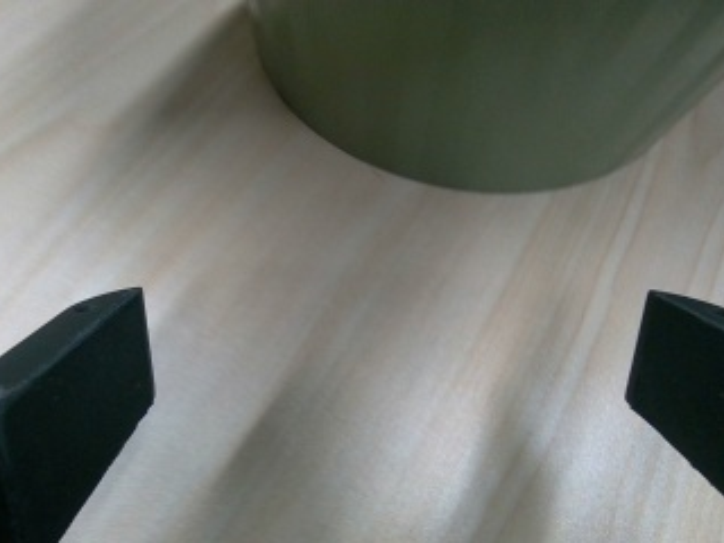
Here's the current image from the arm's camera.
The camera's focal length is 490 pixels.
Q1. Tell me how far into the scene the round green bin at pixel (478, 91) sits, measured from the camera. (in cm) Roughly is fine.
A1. 12

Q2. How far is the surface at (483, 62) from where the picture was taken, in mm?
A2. 113

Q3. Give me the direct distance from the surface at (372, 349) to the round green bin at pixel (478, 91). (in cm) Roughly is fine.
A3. 7

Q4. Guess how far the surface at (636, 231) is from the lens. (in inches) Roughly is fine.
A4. 6

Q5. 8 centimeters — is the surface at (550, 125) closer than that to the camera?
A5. No.

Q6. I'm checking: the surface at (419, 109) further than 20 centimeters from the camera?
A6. No.

